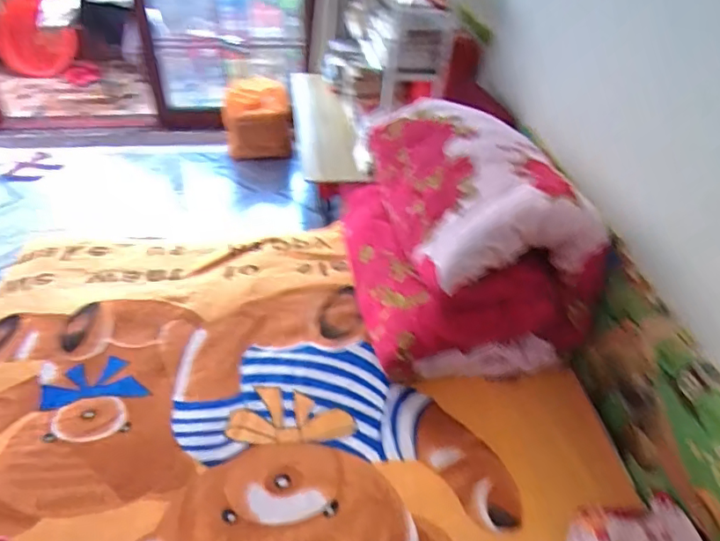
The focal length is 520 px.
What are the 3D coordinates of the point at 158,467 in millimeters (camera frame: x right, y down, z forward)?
(-407, 398, 1048)

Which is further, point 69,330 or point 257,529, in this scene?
point 69,330

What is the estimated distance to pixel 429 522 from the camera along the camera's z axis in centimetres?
97.2

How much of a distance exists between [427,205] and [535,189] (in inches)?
9.41

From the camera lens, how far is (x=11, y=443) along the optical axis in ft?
3.462

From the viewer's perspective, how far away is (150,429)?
1.108 m

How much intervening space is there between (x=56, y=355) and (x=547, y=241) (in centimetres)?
114.9

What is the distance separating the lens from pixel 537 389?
120.7 cm

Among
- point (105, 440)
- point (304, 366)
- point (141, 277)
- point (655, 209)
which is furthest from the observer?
point (655, 209)

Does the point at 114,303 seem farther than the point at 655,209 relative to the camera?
No

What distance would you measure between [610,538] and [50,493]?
3.465ft

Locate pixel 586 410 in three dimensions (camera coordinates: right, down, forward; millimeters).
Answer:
(508, 313, 1162)

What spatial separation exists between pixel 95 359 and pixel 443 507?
2.865 ft

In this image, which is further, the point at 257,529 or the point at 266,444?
the point at 266,444

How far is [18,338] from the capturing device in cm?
128.0

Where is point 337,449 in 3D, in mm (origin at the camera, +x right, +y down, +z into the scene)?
(-47, 376, 1088)

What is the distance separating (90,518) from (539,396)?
955mm

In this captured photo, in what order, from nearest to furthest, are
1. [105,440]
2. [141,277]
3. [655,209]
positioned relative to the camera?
[105,440] → [141,277] → [655,209]

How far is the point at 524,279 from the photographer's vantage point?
114.4cm

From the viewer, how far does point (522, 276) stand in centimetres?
114.1

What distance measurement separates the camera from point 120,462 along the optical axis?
1.051m

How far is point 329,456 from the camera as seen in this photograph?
1.070 metres

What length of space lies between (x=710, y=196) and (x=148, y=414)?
76.01 inches
